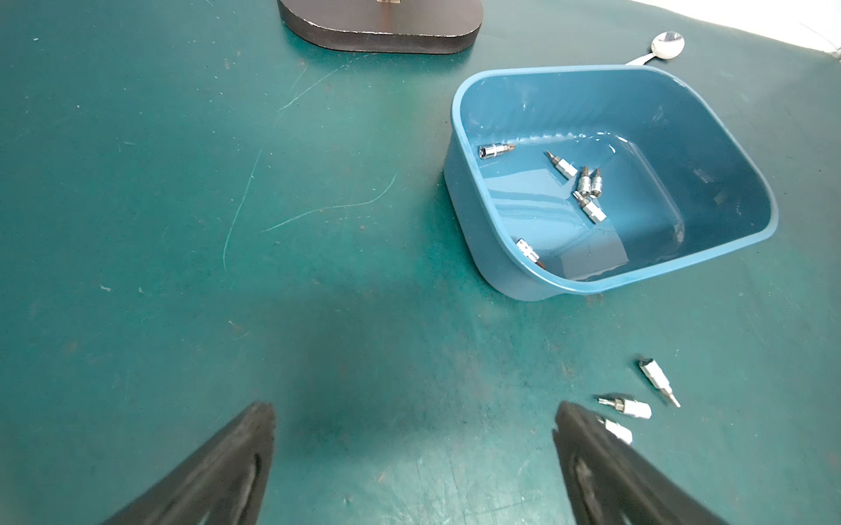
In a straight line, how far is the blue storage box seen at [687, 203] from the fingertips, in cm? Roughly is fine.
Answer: 32 centimetres
